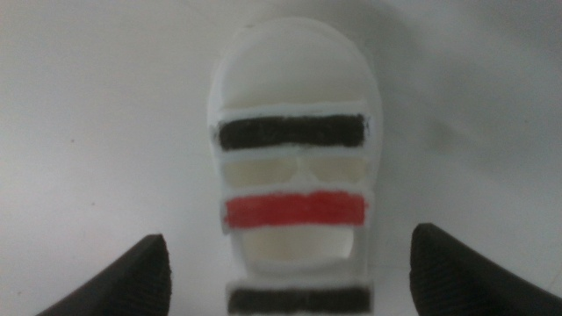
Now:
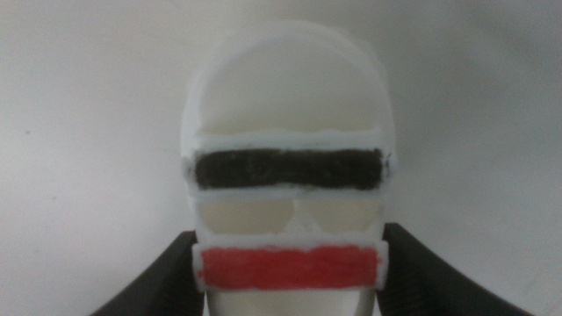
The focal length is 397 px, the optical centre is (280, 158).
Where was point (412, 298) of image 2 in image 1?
on the gripper
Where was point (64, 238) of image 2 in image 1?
[102, 243]
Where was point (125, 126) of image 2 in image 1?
[160, 137]
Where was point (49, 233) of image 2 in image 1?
[89, 239]
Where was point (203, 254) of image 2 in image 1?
moved
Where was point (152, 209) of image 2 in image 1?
[183, 213]
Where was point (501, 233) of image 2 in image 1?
[510, 229]
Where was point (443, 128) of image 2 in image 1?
[450, 131]
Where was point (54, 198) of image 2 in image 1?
[95, 206]
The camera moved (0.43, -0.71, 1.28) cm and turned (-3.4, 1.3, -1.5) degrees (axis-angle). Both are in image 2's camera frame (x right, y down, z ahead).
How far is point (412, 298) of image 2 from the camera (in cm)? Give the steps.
Match in image 1: it moves with the camera, so can't triangulate
Estimated depth ≈ 9.3 cm
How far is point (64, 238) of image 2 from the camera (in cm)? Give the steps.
Match in image 1: (102, 243)
Lens distortion: small
Corrected for the turn = (102, 243) rotated by (3.4, -1.3, 1.5) degrees = (91, 215)
Disparity in x = 91 - 64 = 27 px
Pixels from centre = 91 - 280 = -189 px
Depth = (focal length × move right - pixels from centre × move ahead) / disparity = (397 × 0.43 - (-189) × 1.28) / 27 = (170.71 - (-241.92)) / 27 = 412.63 / 27 = 15.3 cm
